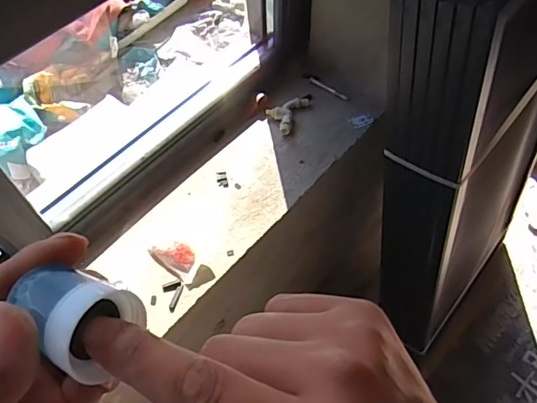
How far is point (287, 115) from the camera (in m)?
0.941
